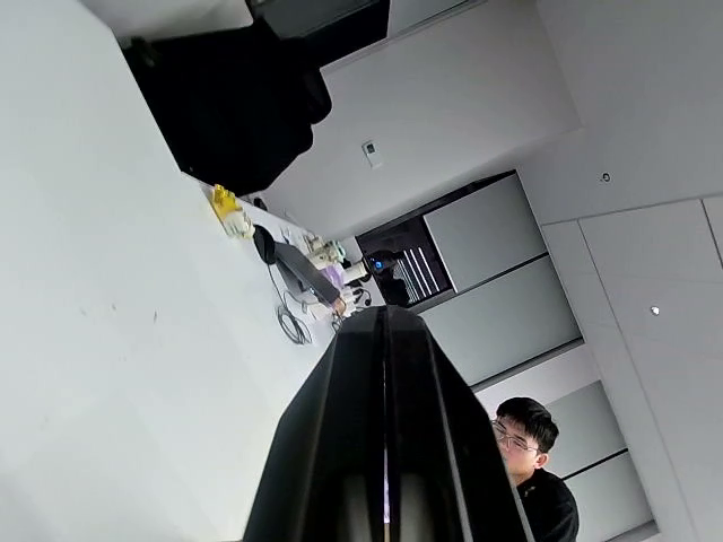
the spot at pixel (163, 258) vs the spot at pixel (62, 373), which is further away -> The spot at pixel (163, 258).
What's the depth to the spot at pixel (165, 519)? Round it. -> 0.25 meters.
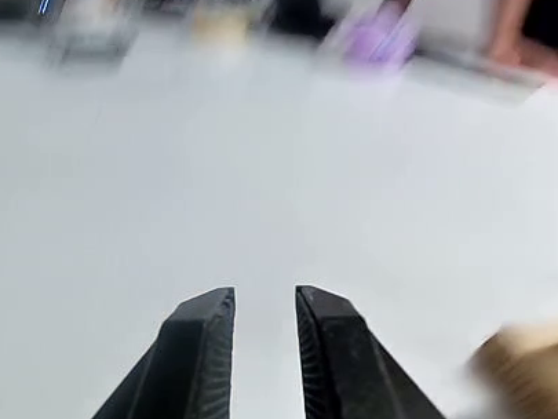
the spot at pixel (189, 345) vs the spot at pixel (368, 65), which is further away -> The spot at pixel (368, 65).
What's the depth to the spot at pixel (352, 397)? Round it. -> 0.06 meters.
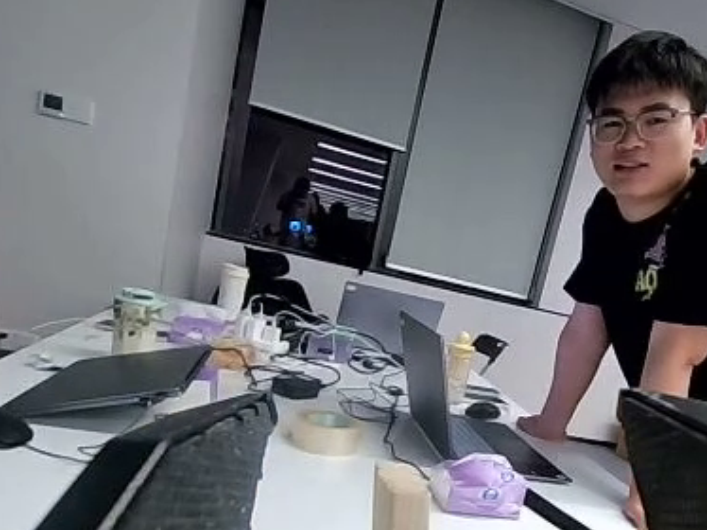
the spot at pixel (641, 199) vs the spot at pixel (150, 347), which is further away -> The spot at pixel (150, 347).
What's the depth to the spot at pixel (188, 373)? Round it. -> 0.91 meters.
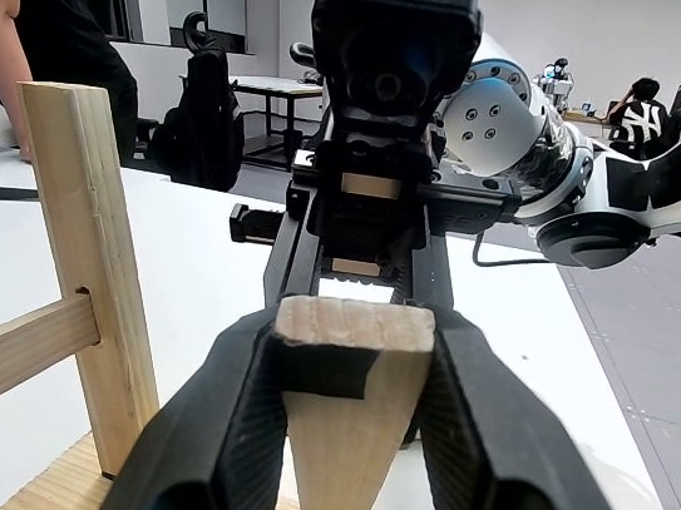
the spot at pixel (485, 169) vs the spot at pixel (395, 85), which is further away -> The spot at pixel (485, 169).
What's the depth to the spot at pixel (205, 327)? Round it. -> 0.38 meters.
